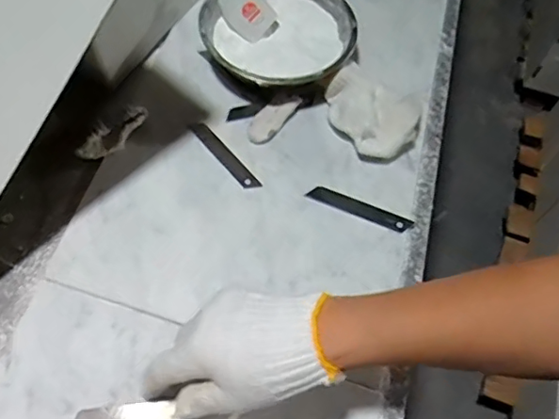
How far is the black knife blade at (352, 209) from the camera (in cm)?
53.7
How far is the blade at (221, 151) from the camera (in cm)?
56.9
